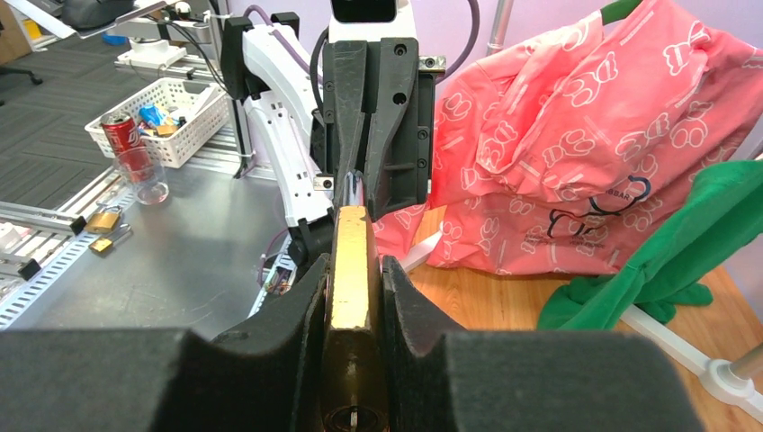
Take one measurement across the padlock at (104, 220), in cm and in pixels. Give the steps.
Real size ≈ 5.6 cm
Edges: (89, 220), (119, 220)
Size in pixels = 119 - 89 = 30 px
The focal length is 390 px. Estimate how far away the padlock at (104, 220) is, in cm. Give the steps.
Distance from the camera = focal length * real size / size in pixels = 390 * 5.6 / 30 = 72.8 cm
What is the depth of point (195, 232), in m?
0.737
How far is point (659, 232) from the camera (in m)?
0.322
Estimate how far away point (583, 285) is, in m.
0.647
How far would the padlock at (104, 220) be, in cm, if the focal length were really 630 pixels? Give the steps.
Distance from the camera = focal length * real size / size in pixels = 630 * 5.6 / 30 = 117.6 cm
